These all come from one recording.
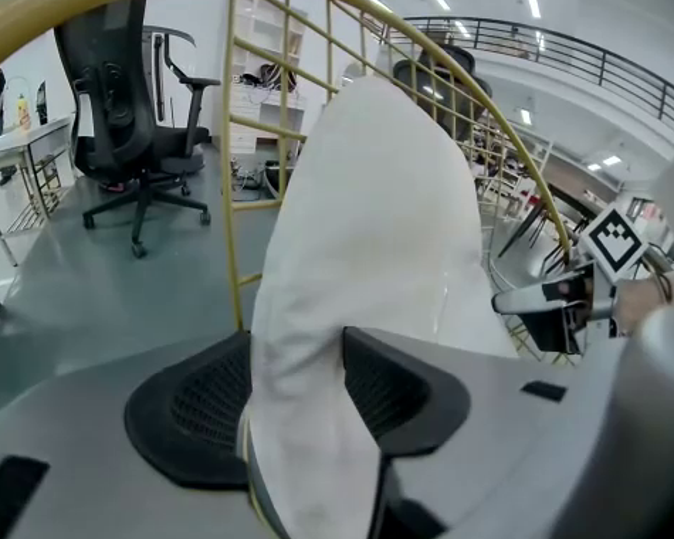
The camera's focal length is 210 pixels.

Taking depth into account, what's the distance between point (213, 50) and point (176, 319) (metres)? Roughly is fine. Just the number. 2.66
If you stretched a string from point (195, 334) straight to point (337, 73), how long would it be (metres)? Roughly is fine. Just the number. 3.60
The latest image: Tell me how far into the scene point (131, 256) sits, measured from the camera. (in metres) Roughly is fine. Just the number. 0.63
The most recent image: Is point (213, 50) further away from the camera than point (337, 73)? nope
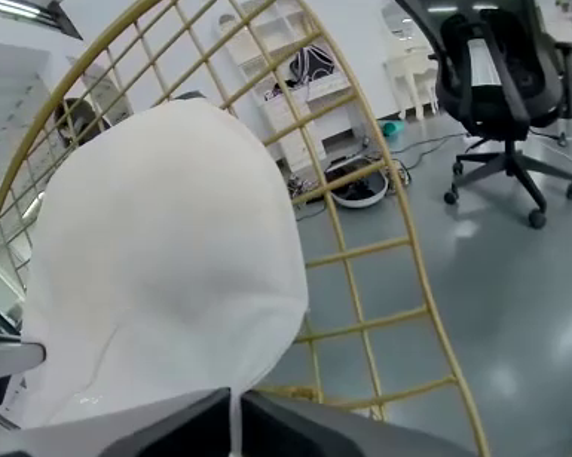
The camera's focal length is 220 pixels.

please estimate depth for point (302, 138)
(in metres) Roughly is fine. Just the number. 2.26
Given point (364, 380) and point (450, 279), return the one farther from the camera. point (450, 279)
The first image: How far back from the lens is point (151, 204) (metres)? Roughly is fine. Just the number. 0.89
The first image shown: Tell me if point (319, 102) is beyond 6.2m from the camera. nope
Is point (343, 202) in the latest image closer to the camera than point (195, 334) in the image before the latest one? nope
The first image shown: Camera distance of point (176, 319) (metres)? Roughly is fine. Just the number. 0.56
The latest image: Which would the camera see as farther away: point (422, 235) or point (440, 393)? point (422, 235)
